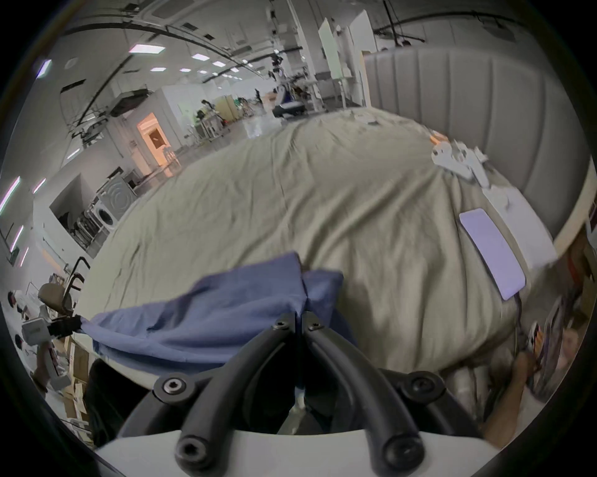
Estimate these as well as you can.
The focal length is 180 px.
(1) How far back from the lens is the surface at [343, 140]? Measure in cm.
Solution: 51.8 centimetres
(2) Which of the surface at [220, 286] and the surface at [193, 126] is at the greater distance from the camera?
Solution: the surface at [193, 126]
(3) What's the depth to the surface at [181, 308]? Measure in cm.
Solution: 22.2 centimetres
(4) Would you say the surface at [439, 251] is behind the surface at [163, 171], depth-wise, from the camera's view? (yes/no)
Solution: no
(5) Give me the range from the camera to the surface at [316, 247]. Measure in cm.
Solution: 26.4 centimetres
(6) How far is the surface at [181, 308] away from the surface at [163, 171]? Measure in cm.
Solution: 629.0 centimetres
